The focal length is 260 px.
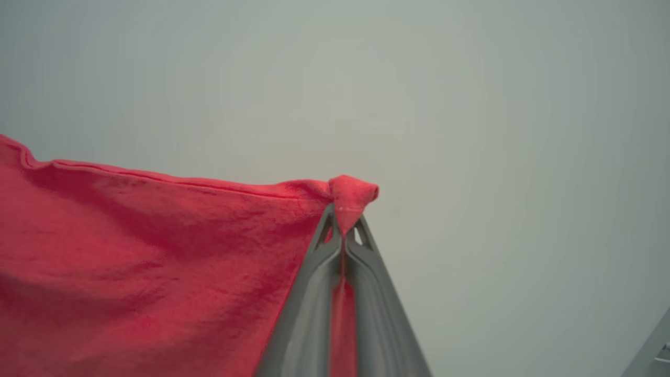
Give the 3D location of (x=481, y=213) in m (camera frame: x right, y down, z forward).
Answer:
(0.221, 0.039, 0.380)

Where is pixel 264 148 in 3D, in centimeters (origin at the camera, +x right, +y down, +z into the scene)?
(-10.6, -6.0, 39.5)

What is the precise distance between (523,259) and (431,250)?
128 mm

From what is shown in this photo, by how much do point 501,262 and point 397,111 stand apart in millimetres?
272

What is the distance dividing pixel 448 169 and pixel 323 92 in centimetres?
22.0

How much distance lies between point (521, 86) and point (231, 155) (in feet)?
1.455

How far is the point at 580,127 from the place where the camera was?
1.180ft

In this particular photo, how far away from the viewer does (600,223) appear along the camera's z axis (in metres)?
0.357

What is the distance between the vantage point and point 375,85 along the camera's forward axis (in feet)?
1.251

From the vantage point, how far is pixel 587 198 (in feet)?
1.167

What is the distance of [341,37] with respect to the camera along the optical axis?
1.242 ft

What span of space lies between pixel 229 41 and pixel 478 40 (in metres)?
0.364

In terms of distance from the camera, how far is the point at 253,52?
37.5 cm

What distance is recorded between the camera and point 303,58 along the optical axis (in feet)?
1.241

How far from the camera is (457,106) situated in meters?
0.375

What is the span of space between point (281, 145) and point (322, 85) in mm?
109

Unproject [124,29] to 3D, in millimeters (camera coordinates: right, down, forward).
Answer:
(-324, -246, 384)

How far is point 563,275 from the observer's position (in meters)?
0.359

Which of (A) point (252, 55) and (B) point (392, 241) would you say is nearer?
(A) point (252, 55)

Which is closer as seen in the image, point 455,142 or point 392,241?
point 455,142
